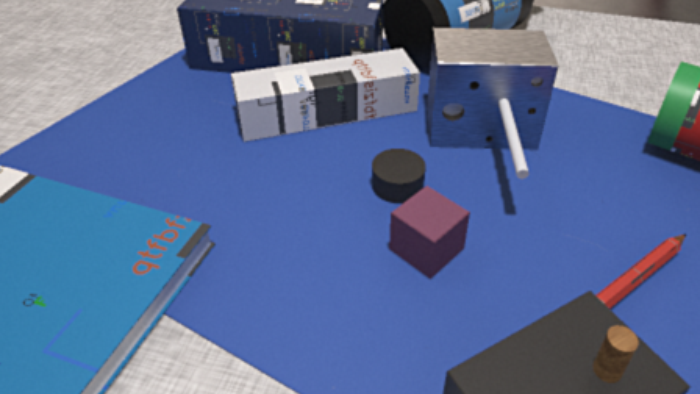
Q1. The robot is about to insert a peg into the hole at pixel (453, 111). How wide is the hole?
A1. 0.014 m

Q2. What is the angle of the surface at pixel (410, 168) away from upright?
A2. 90 degrees

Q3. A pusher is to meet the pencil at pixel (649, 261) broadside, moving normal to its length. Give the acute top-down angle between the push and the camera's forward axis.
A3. 35 degrees

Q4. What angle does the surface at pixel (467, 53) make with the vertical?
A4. 90 degrees

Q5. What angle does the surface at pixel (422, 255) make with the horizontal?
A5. 90 degrees

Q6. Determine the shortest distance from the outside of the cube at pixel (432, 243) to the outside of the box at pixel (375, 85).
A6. 0.106 m

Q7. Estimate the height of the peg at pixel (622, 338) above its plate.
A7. 0.020 m

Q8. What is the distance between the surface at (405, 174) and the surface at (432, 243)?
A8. 0.065 m

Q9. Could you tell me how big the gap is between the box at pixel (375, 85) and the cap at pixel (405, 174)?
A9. 0.055 m

